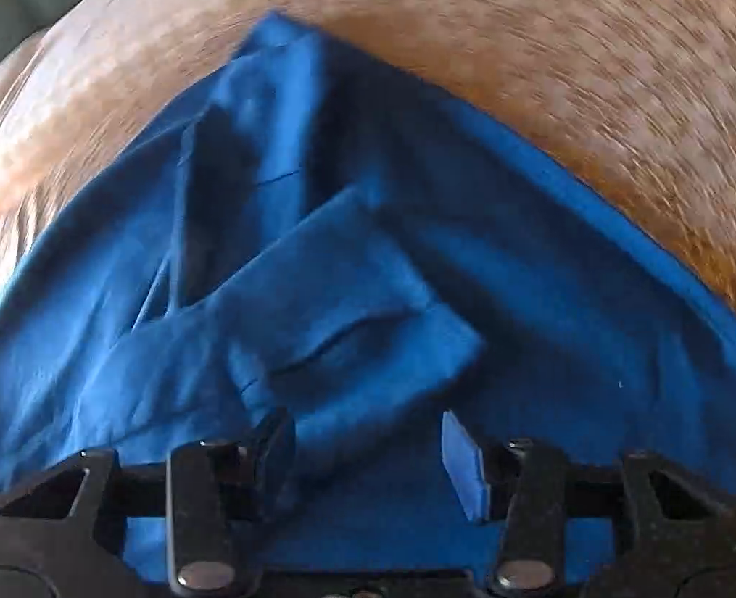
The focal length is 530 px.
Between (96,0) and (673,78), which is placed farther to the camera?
(96,0)

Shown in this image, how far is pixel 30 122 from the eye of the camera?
2.121 ft

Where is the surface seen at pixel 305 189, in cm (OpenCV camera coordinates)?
(-2.8, -5.0, 24.1)

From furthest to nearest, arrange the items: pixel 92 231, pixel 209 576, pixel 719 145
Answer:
1. pixel 92 231
2. pixel 719 145
3. pixel 209 576

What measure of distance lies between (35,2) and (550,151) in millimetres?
1281

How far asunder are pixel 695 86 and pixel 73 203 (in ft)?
1.164

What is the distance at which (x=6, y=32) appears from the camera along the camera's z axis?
3.185 feet

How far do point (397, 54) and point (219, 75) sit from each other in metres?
0.111

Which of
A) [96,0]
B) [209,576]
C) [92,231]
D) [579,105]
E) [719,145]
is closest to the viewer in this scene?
[209,576]

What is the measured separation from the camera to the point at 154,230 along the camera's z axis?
27.9 centimetres

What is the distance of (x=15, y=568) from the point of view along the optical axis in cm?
5.0

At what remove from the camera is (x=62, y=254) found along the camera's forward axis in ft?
0.999

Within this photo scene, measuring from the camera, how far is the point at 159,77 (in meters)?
0.389

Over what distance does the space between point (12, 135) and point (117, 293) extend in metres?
0.610

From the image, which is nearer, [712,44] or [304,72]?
[712,44]

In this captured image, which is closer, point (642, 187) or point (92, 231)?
point (642, 187)

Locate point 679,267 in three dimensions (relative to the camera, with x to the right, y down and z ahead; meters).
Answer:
(0.102, -0.010, 0.155)

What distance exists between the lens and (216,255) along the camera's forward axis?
0.814ft

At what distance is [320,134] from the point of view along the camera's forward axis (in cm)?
24.9

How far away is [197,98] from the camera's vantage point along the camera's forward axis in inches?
12.05

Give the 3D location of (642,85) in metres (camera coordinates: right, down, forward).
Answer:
(0.122, -0.095, 0.204)

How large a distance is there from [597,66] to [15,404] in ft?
1.215

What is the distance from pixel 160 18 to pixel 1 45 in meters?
0.786
